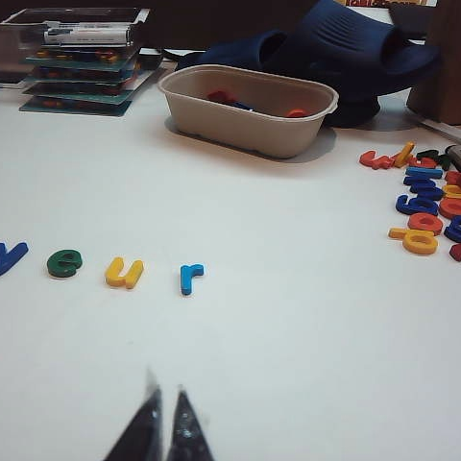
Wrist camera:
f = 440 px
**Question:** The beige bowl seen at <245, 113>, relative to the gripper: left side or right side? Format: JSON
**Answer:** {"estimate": "right"}

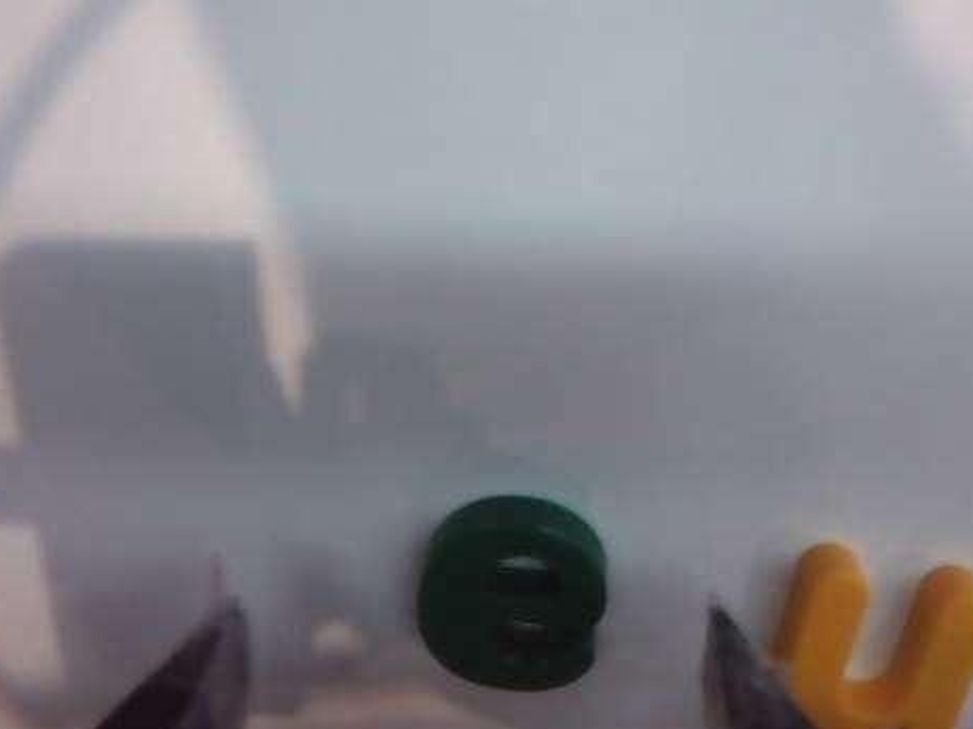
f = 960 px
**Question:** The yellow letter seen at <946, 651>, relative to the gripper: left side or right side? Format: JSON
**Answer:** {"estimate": "right"}

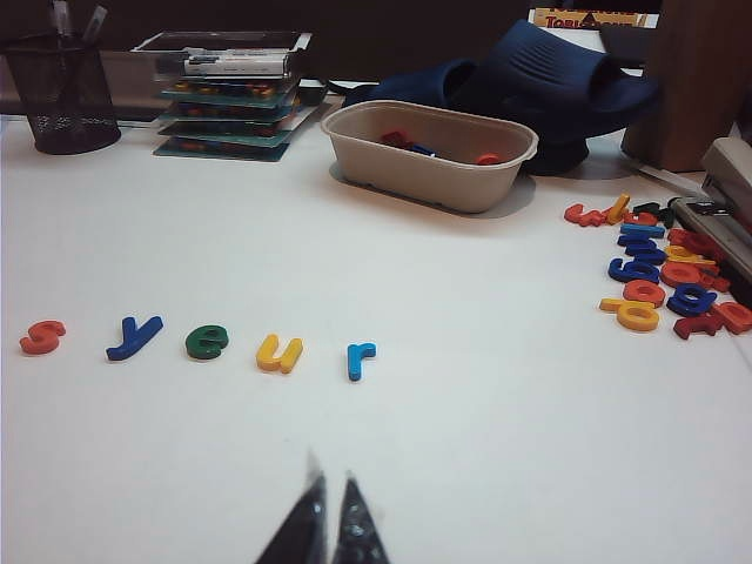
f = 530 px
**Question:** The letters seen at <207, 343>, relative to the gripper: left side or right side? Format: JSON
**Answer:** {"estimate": "left"}

